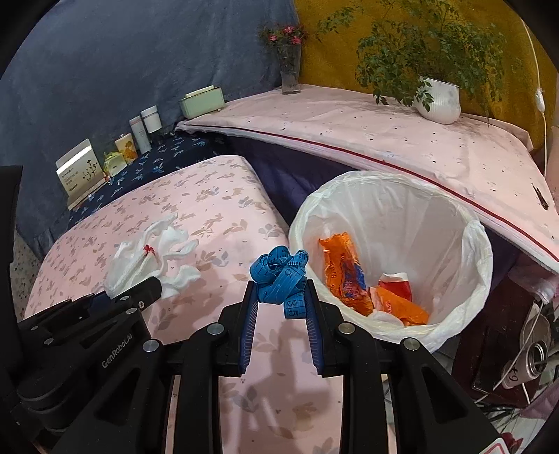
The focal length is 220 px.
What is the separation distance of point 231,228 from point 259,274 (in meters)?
0.18

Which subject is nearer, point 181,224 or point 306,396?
point 306,396

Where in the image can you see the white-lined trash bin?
(472,244)

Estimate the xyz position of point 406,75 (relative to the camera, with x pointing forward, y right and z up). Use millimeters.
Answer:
(423, 366, 464)

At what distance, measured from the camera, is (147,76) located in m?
0.65

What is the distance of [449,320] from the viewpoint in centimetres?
12.6

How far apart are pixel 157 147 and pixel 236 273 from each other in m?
0.93

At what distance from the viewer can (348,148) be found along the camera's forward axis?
13.59 inches

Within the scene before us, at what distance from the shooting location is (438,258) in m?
0.27

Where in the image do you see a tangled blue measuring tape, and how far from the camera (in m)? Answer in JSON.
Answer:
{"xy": [280, 272], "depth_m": 0.111}

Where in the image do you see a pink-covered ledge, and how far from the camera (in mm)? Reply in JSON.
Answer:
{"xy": [384, 129], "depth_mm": 403}

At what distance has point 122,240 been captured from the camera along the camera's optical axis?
30.9cm

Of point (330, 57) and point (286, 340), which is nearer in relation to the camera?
point (286, 340)

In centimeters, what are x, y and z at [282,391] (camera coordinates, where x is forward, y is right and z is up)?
(13.5, 0.1, -12.1)

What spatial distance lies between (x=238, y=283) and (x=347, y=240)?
0.14 metres

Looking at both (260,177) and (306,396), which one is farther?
(260,177)

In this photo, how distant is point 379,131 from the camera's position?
0.40 meters

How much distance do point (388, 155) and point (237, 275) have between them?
0.939 ft

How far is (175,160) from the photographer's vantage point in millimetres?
672

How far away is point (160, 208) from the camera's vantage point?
35.7 centimetres
